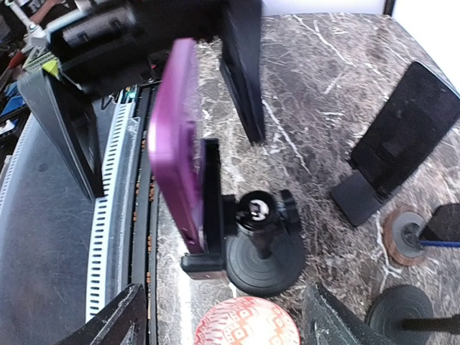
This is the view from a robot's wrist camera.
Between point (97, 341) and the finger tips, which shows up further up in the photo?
The finger tips are further up in the photo.
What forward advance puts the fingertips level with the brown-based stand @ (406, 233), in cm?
To be level with the brown-based stand @ (406, 233), the gripper must still advance 15.6 cm.
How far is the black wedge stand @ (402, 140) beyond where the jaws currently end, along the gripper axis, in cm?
To be level with the black wedge stand @ (402, 140), the gripper must still advance 13.6 cm.
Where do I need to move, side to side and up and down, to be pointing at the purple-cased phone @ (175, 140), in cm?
Lining the jaws up with the purple-cased phone @ (175, 140) requires a translation of 1.1 cm to the left and 7.1 cm up.
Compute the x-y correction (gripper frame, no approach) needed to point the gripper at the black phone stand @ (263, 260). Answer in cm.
The in-plane displacement from the gripper axis to the black phone stand @ (263, 260) amounts to 5.2 cm to the right and 14.9 cm down.
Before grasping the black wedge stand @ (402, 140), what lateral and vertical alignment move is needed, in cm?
For a straight-on approach to the black wedge stand @ (402, 140), shift the end effector 18.1 cm to the right and 3.0 cm up.
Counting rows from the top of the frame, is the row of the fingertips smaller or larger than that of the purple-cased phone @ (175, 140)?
The row number is larger for the fingertips.
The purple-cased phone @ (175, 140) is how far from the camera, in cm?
The camera is separated from the purple-cased phone @ (175, 140) by 5.3 cm.
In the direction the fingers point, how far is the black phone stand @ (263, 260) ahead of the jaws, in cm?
The gripper's remaining advance to be level with the black phone stand @ (263, 260) is 16.7 cm.
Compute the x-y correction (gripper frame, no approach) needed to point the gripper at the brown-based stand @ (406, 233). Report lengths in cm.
To line the gripper up with the brown-based stand @ (406, 233) in its own frame, it should move 26.4 cm to the right and 11.3 cm down.
